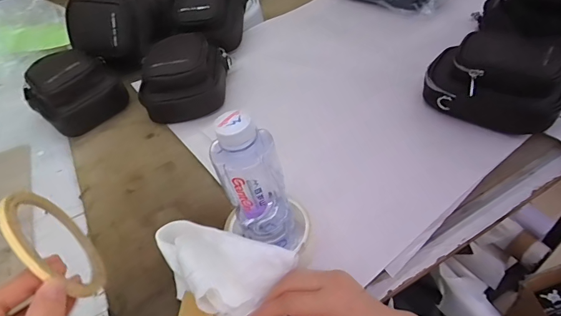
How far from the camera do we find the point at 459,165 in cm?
56.7

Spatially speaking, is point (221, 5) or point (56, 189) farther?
point (221, 5)

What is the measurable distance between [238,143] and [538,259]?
0.986 meters

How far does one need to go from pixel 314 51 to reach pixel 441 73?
24.7 centimetres

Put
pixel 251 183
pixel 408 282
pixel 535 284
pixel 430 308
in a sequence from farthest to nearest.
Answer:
pixel 430 308
pixel 535 284
pixel 408 282
pixel 251 183

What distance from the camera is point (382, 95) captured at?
2.034 feet

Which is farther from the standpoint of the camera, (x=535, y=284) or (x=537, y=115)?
(x=535, y=284)

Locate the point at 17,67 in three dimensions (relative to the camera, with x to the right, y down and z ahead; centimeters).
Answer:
(-49.9, -17.1, 72.6)

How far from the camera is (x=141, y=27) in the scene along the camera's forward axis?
0.676m

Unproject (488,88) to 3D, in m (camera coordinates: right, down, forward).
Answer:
(0.268, -0.090, 0.465)

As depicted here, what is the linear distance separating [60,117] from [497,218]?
634 millimetres

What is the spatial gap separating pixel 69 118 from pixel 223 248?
0.384 metres

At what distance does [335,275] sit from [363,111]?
37.8cm

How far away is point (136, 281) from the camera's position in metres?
0.409

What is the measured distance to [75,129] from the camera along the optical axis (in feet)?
2.001

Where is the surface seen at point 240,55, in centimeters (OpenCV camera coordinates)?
(-7.7, -20.0, 72.9)

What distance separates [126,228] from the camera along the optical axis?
1.523 ft

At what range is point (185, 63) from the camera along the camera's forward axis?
1.837 ft

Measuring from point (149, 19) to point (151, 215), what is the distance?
393 mm

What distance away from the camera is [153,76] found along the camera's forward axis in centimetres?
55.7

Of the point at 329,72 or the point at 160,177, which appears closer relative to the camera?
the point at 160,177

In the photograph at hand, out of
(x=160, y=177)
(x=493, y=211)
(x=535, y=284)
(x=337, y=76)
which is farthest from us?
(x=535, y=284)

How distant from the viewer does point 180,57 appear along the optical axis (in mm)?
559
